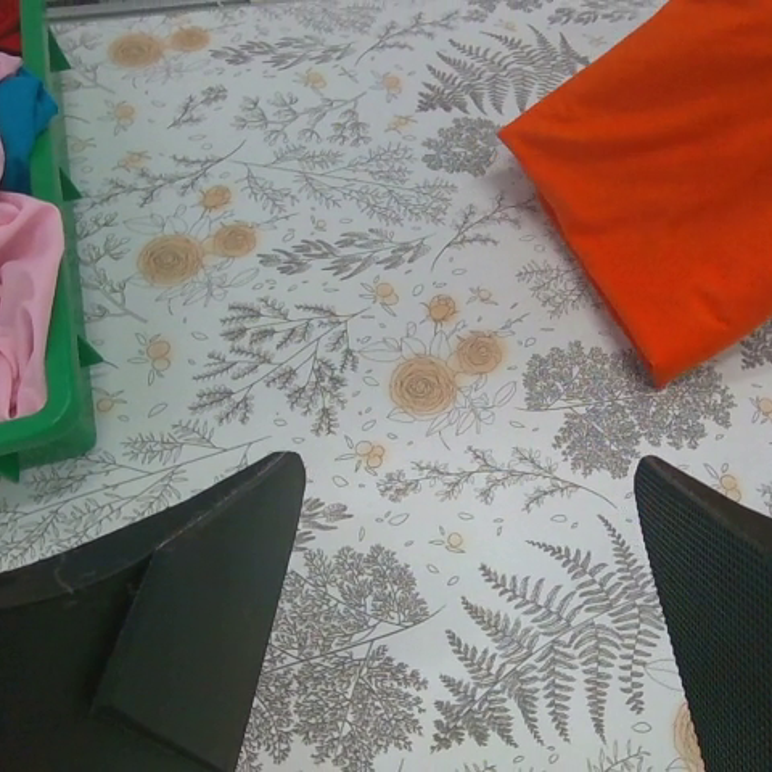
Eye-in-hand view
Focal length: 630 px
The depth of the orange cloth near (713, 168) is 14 inches.
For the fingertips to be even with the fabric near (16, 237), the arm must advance 7 inches.
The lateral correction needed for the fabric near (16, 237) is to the left.
